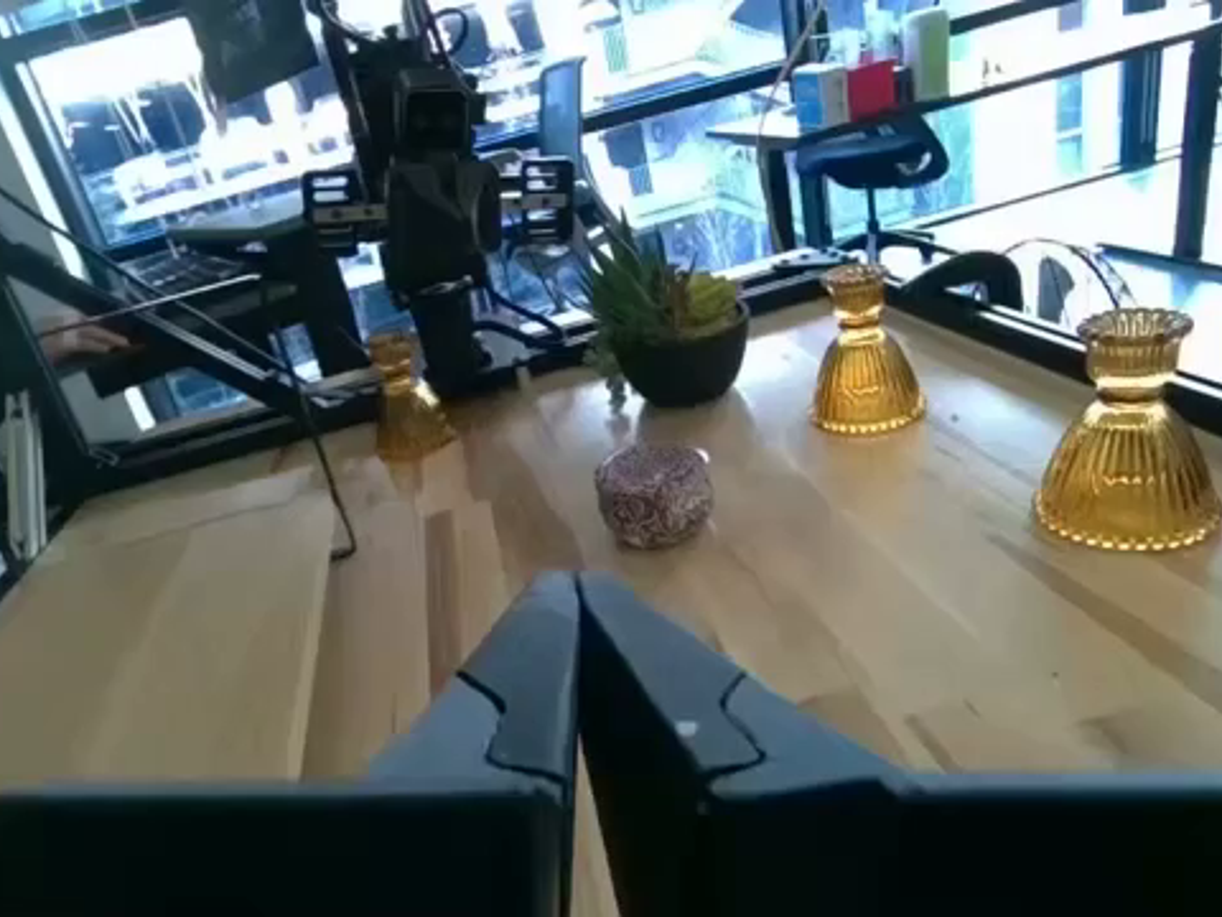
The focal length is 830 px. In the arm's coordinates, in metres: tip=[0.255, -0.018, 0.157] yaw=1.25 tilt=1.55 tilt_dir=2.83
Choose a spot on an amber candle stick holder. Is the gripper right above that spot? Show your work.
Amber candle stick holder: at (1129, 497)
Spot straight below the gripper: below the picture
Offset right in the picture ~ 0.226 m
Offset up in the picture ~ 0.225 m
Picture right, in the arm's axes = (cos(yaw), sin(yaw)) = (cos(1.25), sin(1.25)) = (0.315, 0.949)
Picture up, in the arm's axes = (-sin(yaw), cos(yaw)) = (-0.949, 0.315)
Move = offset right * picture right + offset up * picture up = 0.226 * (0.315, 0.949) + 0.225 * (-0.949, 0.315) = (-0.142, 0.285) m
Target = tip + move = (0.255, -0.018) + (-0.142, 0.285) = (0.113, 0.267) m
Length of the move = sqrt((-0.142)**2 + 0.285**2) = 0.318 m
Lined up (within 0.02 m)? 0.318 >= 0.02, so no
